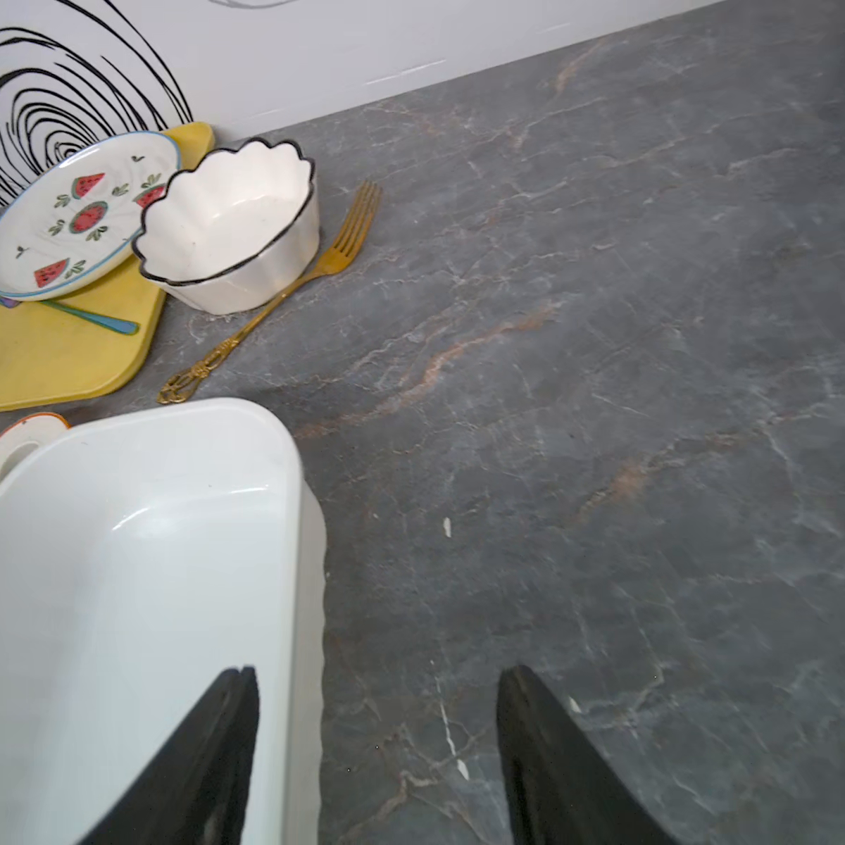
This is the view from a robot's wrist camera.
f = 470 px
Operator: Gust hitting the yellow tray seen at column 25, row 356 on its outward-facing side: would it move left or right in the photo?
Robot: Right.
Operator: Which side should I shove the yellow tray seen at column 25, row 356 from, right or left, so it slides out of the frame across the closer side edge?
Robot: Right.
